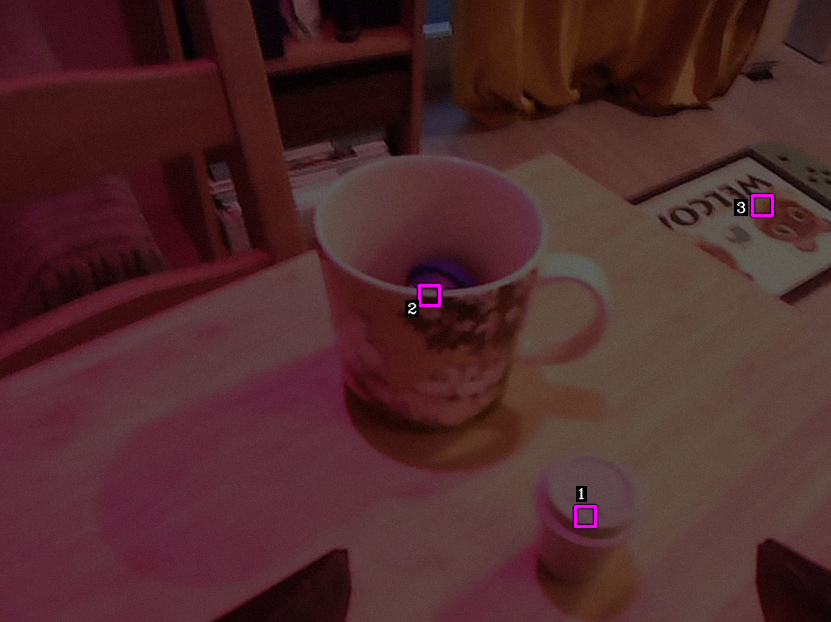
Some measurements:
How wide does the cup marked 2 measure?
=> 94 millimeters
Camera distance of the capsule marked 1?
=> 234 millimeters
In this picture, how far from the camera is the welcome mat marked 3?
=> 1749 millimeters
